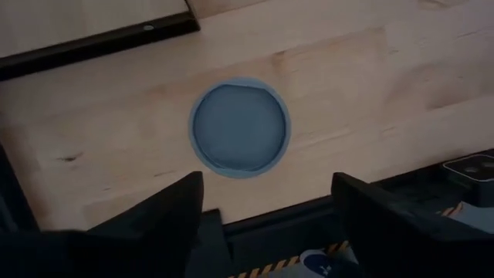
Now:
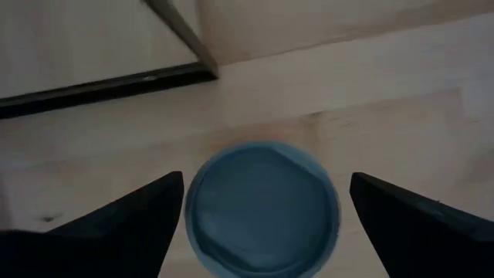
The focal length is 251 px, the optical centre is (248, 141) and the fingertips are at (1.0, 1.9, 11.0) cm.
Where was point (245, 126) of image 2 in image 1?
[225, 67]
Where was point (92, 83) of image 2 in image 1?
[103, 34]
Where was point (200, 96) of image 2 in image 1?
[188, 45]
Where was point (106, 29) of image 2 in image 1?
out of view
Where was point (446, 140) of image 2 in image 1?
[375, 69]
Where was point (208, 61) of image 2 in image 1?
[194, 12]
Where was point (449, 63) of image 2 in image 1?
[375, 7]
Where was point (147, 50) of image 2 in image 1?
[146, 3]
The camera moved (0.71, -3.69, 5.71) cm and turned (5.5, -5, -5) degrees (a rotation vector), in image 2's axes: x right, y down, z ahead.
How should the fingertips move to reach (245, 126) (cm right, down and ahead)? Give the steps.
Same point in image 1: (225, 67)
Lens distortion: small
Corrected for the turn = (225, 67) rotated by (-5.5, 5, 5) degrees = (253, 92)
Parallax in y = 92 - 126 = -34 px
Pixels from centre = 92 - 141 = -49 px
Depth = (focal length × move down - pixels from centre × move ahead) / parallax = (251 × (-3.69) - (-49) × 5.71) / (-34) = (-926.19 - (-279.79)) / (-34) = -646.4 / (-34) = 19.0 cm
Right of the camera = (x - centre x) × depth / focal length = (245 - 248) × 19.0 / 251 = -0.2 cm
Down from the camera = (y - centre y) × depth / focal length = (126 - 141) × 19.0 / 251 = -1.1 cm
Offset = (right, down, depth) - fingertips = (-0.2, -1.1, 19.0) - (1.0, 1.9, 11.0) = (-1.2, -3.0, 8.0) cm
Would the fingertips close on that exact spot? no
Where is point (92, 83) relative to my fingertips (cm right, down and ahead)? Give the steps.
Same point in image 1: (103, 34)
Lens distortion: small
Corrected for the turn = (103, 34) rotated by (-5.5, 5, 5) degrees = (143, 55)
Parallax in x = 143 - 92 = 51 px
Pixels from centre = 143 - 248 = -105 px
Depth = (focal length × move right - pixels from centre × move ahead) / parallax = (251 × 0.71 - (-105) × 5.71) / 51 = (178.21 - (-599.55)) / 51 = 777.76 / 51 = 15.3 cm
Right of the camera ≈ -9.7 cm
Down from the camera ≈ -3.6 cm
Offset = (right, down, depth) - fingertips = (-9.7, -3.6, 15.3) - (1.0, 1.9, 11.0) = (-10.7, -5.5, 4.3) cm
Would the fingertips close on that exact spot? no
